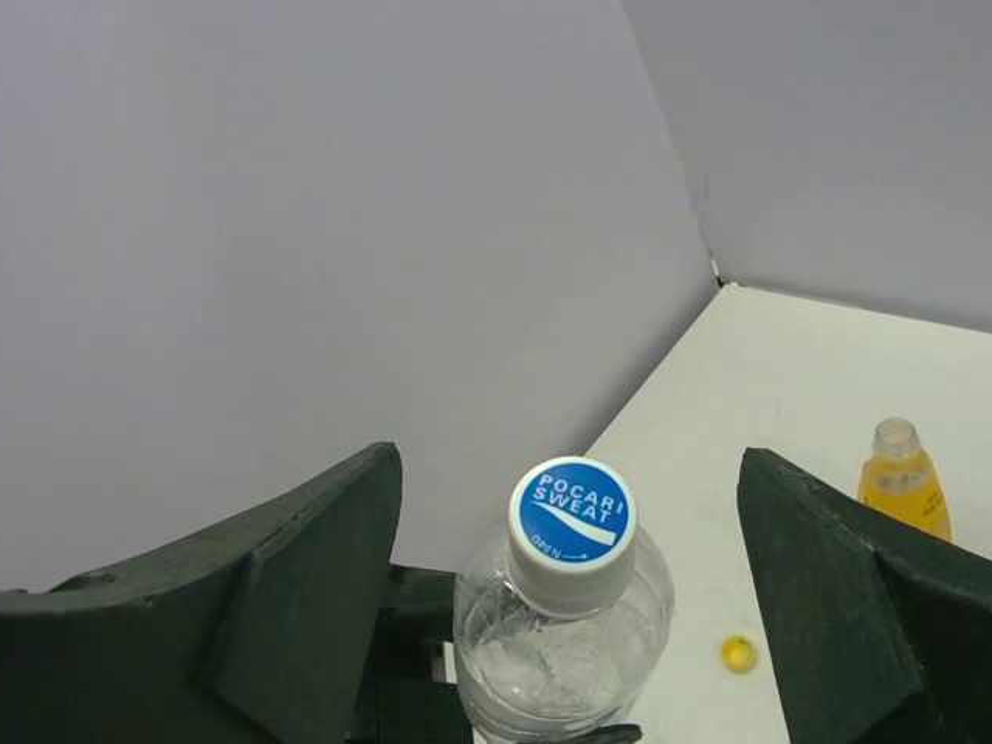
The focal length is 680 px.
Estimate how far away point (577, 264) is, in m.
0.80
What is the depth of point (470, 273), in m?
0.69
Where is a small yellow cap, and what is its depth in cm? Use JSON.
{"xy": [738, 651], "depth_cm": 61.4}
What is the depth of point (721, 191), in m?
0.88
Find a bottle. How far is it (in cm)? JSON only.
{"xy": [564, 582], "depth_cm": 14.7}
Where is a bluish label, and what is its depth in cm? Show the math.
Pixel: (574, 512)
Edges: (526, 534), (621, 491)
Span in pixels = sqrt((621 - 526)^2 + (534 - 491)^2) = 104 px
Real span: about 2.3 cm
Distance from the camera = focal length * real span / span in pixels = 680 * 2.3 / 104 = 15.0 cm
